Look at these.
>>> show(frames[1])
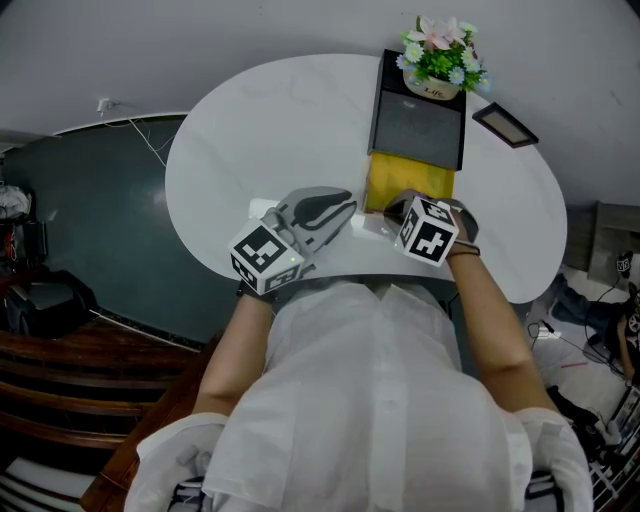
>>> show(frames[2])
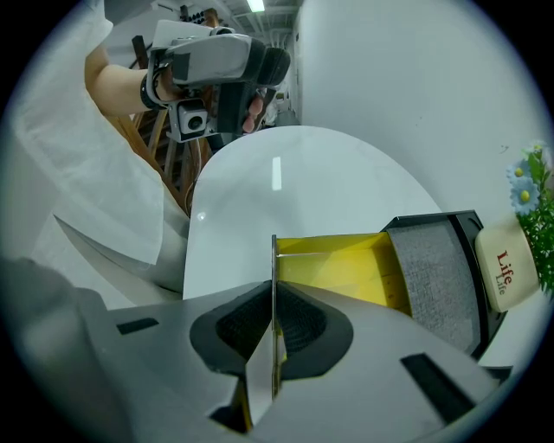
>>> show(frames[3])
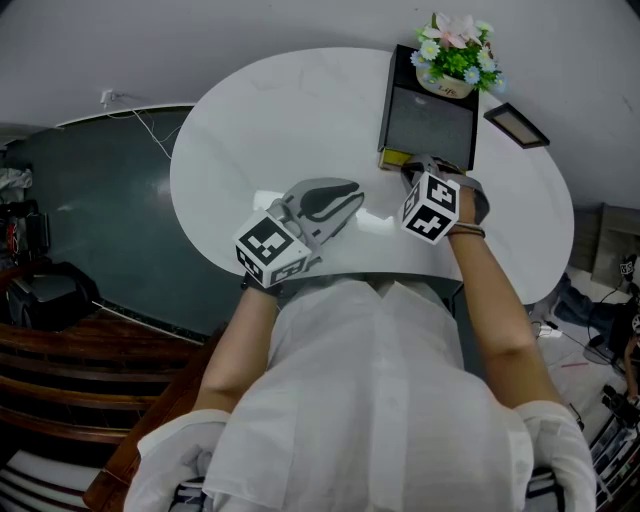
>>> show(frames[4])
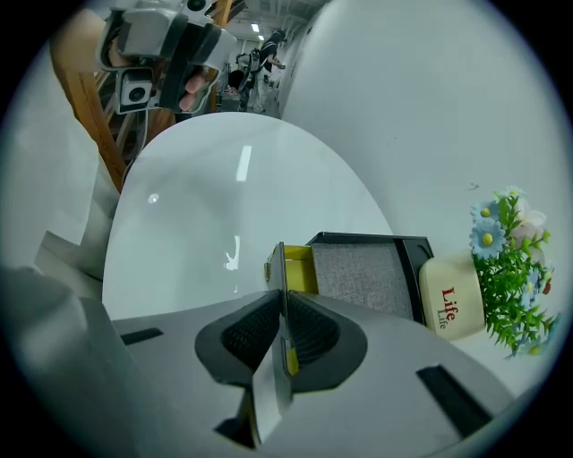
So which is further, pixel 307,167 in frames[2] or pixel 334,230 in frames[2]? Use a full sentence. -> Given pixel 307,167 in frames[2] and pixel 334,230 in frames[2], the farther one from the lens is pixel 307,167 in frames[2].
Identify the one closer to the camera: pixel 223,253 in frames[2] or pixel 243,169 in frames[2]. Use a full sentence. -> Between pixel 223,253 in frames[2] and pixel 243,169 in frames[2], the one that comes first in depth is pixel 223,253 in frames[2].
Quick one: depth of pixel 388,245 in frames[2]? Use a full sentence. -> From the lens, pixel 388,245 in frames[2] is about 14.1 cm away.
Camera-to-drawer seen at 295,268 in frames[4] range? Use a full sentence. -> The drawer seen at 295,268 in frames[4] sits 17.2 cm from the camera.
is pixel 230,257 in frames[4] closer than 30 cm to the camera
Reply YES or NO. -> YES
